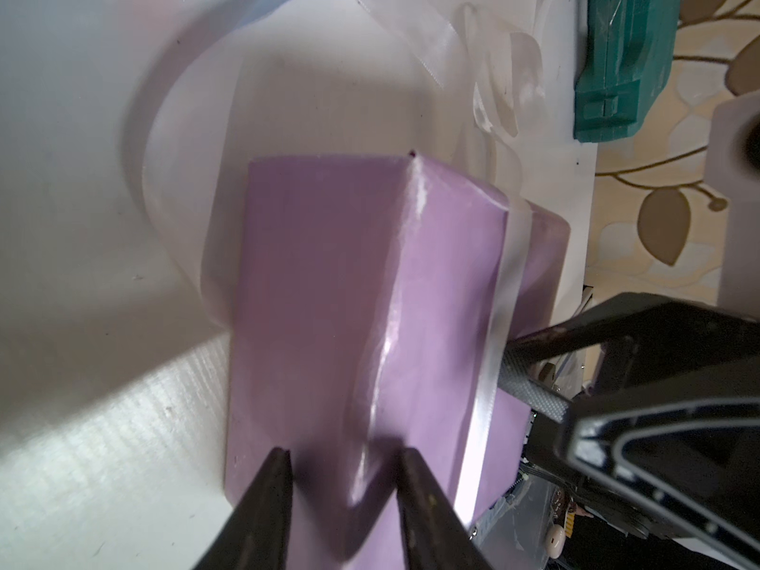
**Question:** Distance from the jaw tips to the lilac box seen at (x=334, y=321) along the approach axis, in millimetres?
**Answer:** 11

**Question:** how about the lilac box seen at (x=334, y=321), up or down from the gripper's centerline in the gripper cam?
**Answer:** up

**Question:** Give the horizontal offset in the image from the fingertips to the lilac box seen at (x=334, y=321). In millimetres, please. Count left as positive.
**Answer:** +3

